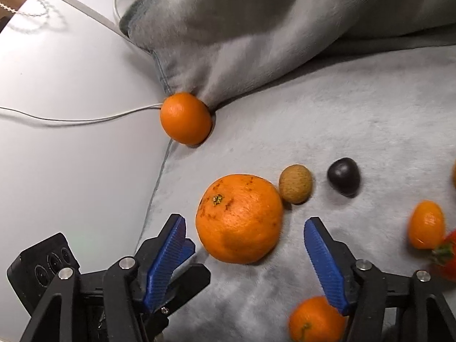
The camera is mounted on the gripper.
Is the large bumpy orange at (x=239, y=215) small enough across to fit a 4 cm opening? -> nope
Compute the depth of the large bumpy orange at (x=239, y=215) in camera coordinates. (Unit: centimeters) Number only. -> 14.8
